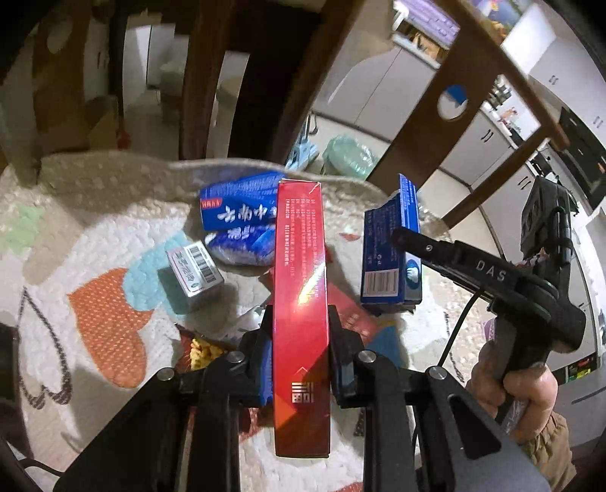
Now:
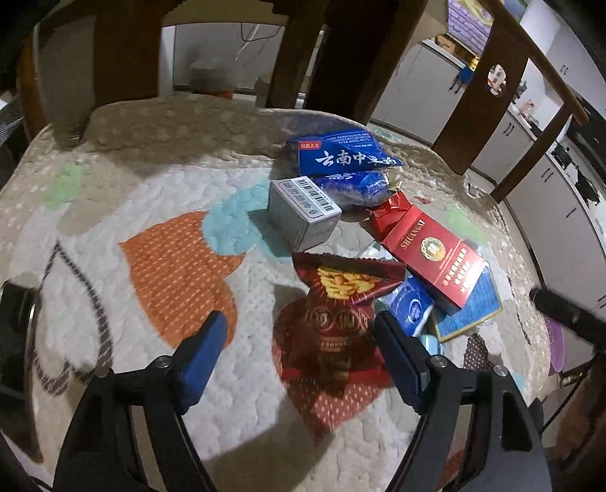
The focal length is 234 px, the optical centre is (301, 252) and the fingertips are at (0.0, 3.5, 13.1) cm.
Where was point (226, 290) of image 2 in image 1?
[139, 341]
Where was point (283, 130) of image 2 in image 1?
[195, 181]
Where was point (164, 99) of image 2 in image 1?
[94, 154]
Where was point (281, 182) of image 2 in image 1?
[174, 253]
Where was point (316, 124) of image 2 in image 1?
[228, 172]
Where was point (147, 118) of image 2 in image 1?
[83, 170]
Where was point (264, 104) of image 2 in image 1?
[177, 155]
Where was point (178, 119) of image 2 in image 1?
[108, 172]
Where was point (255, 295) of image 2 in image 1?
[159, 347]
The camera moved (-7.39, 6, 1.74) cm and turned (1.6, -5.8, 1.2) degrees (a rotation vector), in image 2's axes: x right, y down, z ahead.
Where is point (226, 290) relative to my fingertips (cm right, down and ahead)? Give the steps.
Match in image 1: (139, 341)
Lens distortion: too large to triangulate
Depth: about 15.4 cm
Right of the camera: about -5.2 cm
Down from the camera: about 2.6 cm
Offset = (right, down, depth) - fingertips = (-5.2, 2.6, 15.4) - (0.0, 3.5, 13.1) = (-5.2, -0.9, 2.3) cm
Between the fingers? no
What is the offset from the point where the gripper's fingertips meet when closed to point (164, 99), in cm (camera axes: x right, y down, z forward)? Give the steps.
Match in image 1: (94, 154)
Lens distortion: too large to triangulate
Depth: about 17.3 cm
Right of the camera: about -14.3 cm
Down from the camera: about -15.9 cm
Offset = (right, down, depth) - fingertips = (-14.3, -15.9, 17.3) - (0.0, 3.5, 13.1) = (-14.3, -19.4, 4.2) cm
Between the fingers? no
